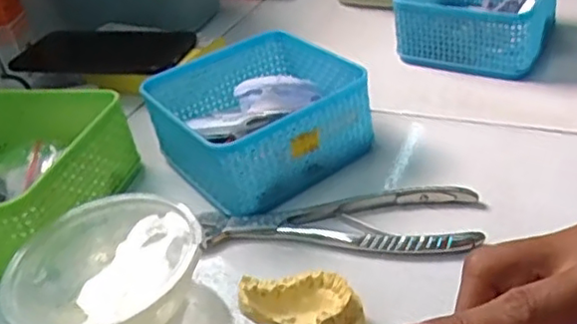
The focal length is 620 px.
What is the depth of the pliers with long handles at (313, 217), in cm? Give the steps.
Edges: (202, 233), (484, 233)
Physical span across the line of sight ≈ 18.5 cm
Span in pixels = 484 − 202 = 282 px
Depth = focal length × physical span / span in pixels = 620 × 18.5 / 282 = 40.7 cm
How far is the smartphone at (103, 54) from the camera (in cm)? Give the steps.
Edges: (21, 51), (189, 53)
Physical span across the line of sight ≈ 16.1 cm
Span in pixels = √((189 − 21)² + (53 − 51)²) = 168 px
Depth = focal length × physical span / span in pixels = 620 × 16.1 / 168 = 59.4 cm
